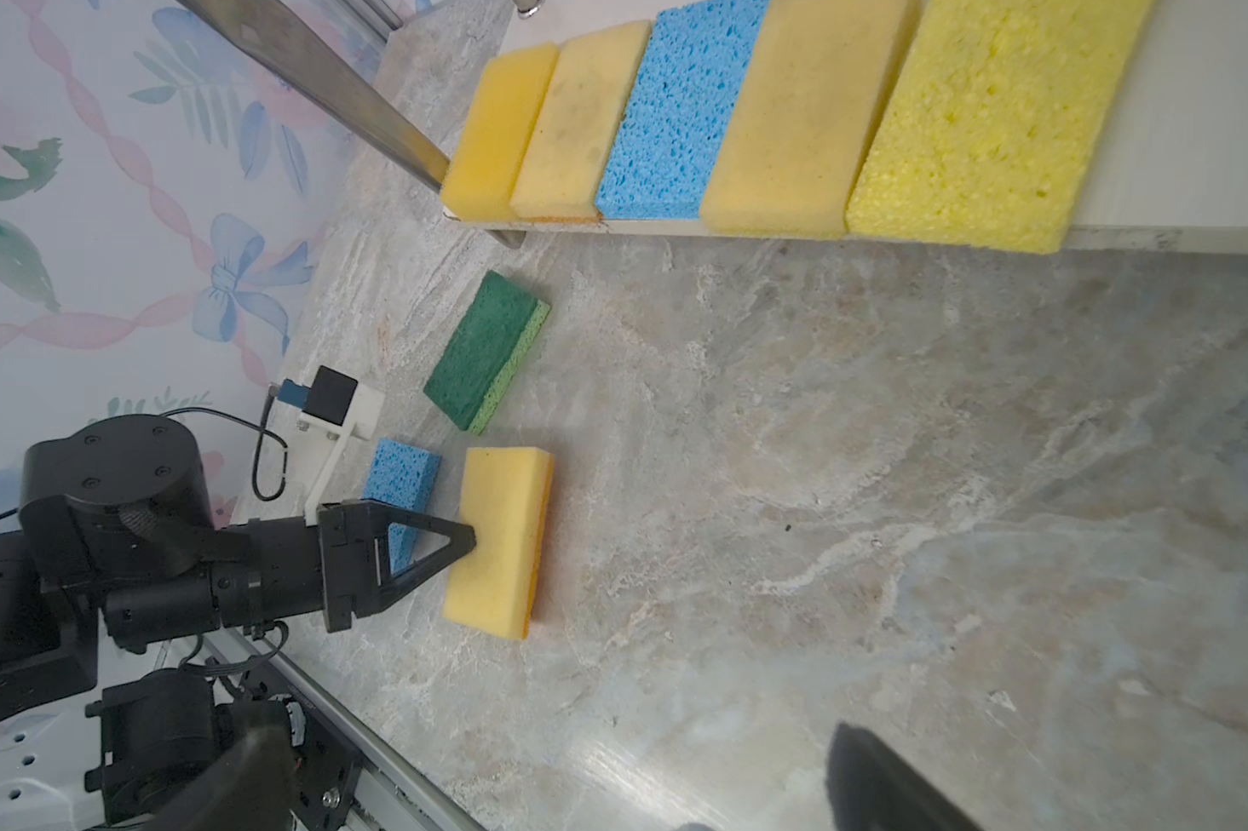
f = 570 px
Moving a pointer rightward across the image, is the blue sponge @ (696, 59) reached after the green scourer @ (468, 381)?
yes
If a visual-servo error is the blue sponge @ (696, 59)'s pixel position minus the green scourer @ (468, 381)'s, does the x part of that error point right or left?
right
